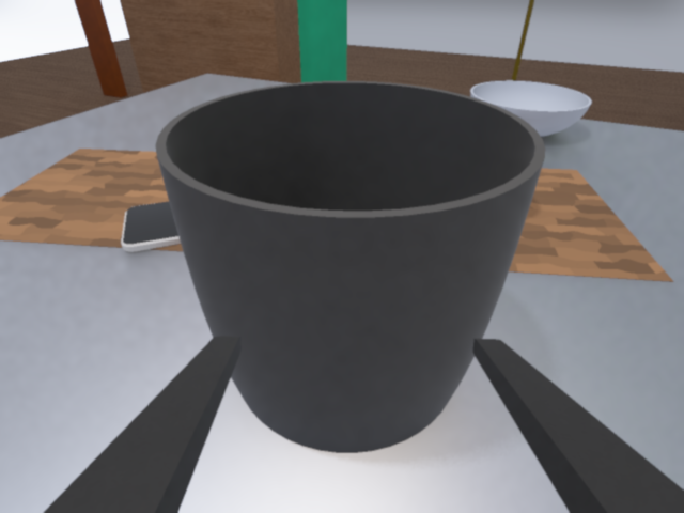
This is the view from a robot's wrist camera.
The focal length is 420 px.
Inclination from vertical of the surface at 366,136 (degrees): 1°
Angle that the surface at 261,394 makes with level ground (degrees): 83°
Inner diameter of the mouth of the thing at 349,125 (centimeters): 16.3 cm
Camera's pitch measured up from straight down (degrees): 54°
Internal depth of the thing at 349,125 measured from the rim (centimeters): 15.0 cm
